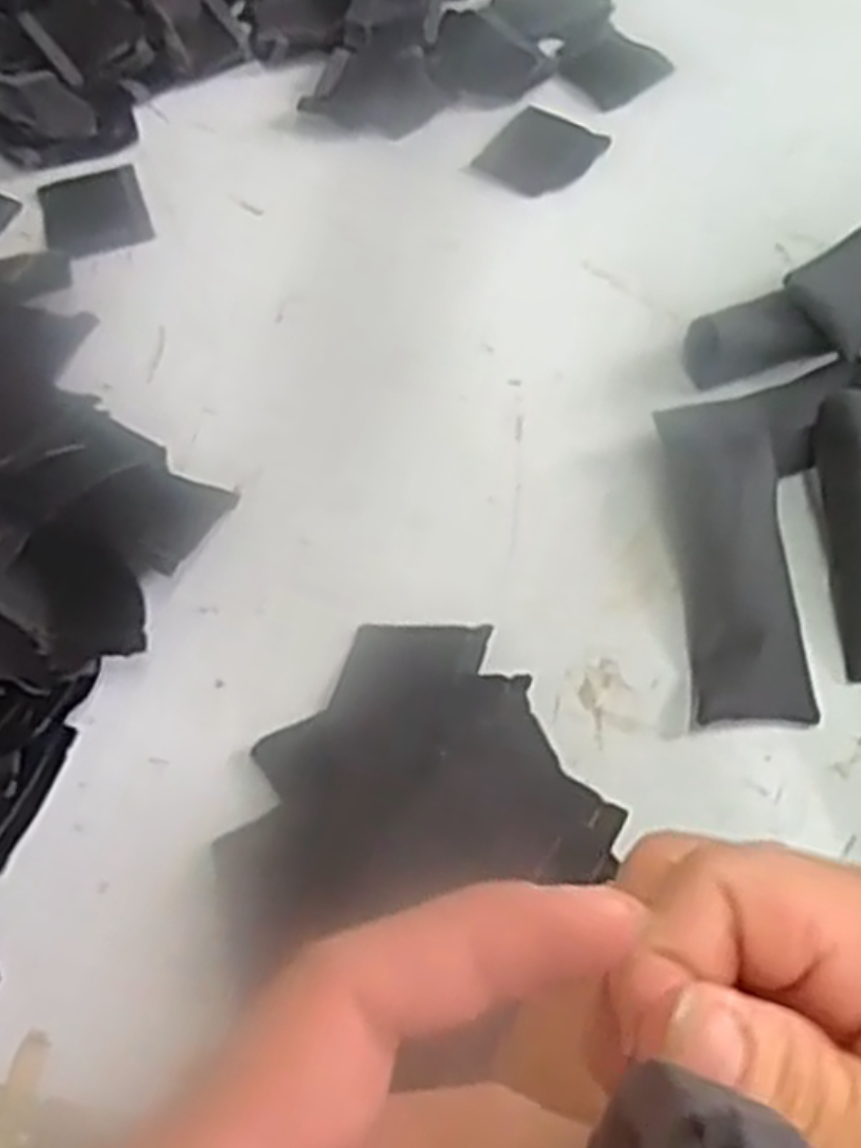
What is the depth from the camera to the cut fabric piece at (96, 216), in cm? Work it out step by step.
Edge pixels: (43, 227), (145, 202)
Real size across the line of sight ≈ 5.1 cm
Size in pixels = √((145 - 43)² + (227 - 202)²) = 105 px
Focal length ≈ 1220 px
Distance from the camera = focal length × real size / size in pixels = 1220 × 5.1 / 105 = 59.3 cm
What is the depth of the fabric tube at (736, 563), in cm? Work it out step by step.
Edge pixels: (717, 403), (756, 723)
Real size across the line of sight ≈ 11.7 cm
Size in pixels = √((756 - 717)² + (723 - 403)²) = 322 px
Distance from the camera = focal length × real size / size in pixels = 1220 × 11.7 / 322 = 44.3 cm
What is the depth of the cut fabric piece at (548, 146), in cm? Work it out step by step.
Edge pixels: (470, 167), (610, 140)
Real size across the line of sight ≈ 7.0 cm
Size in pixels = √((610 - 470)² + (167 - 140)²) = 143 px
Distance from the camera = focal length × real size / size in pixels = 1220 × 7.0 / 143 = 59.7 cm
